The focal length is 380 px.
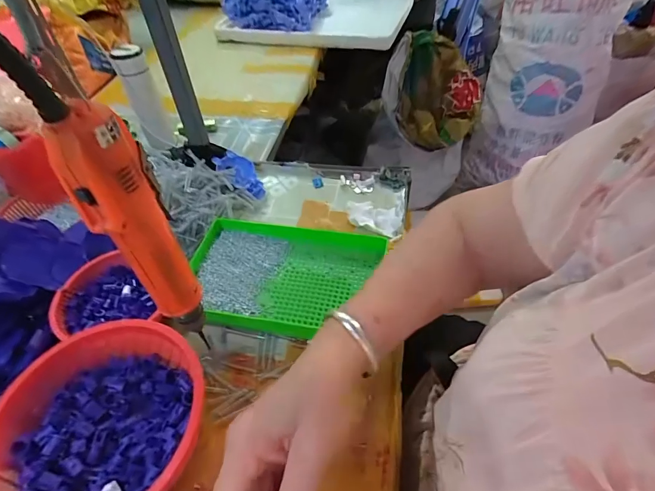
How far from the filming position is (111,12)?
3.549 ft

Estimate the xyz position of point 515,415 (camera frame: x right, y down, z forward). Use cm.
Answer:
(11.7, 10.6, 23.6)

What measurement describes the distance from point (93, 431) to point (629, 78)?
188.2 cm

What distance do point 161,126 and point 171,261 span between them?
64.4cm

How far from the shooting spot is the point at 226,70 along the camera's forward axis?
127.8cm

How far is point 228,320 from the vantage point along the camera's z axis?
1.436 ft

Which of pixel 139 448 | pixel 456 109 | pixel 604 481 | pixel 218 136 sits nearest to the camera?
pixel 604 481

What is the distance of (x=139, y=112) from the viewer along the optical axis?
740 millimetres

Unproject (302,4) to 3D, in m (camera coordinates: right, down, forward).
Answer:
(-0.075, -0.721, 1.131)

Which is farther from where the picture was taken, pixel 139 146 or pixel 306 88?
pixel 306 88

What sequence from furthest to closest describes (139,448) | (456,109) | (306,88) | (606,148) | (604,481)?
(456,109) → (306,88) → (139,448) → (606,148) → (604,481)

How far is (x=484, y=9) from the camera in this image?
1.958 metres

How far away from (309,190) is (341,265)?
0.178 m

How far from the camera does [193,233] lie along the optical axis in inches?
21.25

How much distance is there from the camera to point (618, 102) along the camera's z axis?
1450 millimetres

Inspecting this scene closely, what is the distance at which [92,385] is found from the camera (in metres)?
0.374

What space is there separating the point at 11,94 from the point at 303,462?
2.799ft

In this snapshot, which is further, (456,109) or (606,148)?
(456,109)

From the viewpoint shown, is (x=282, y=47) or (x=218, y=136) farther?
(x=282, y=47)

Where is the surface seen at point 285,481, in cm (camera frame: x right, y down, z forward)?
(-2.7, 15.0, 24.0)

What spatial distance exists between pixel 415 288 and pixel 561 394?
14.4 centimetres

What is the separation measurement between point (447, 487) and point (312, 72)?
988 mm

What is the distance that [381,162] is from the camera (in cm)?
150.7
